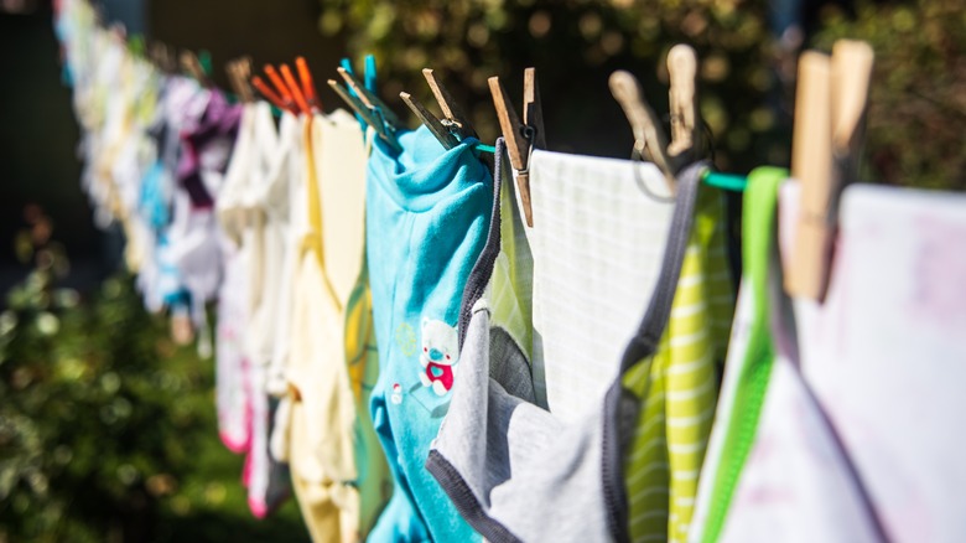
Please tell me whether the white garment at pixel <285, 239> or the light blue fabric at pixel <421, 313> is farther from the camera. the white garment
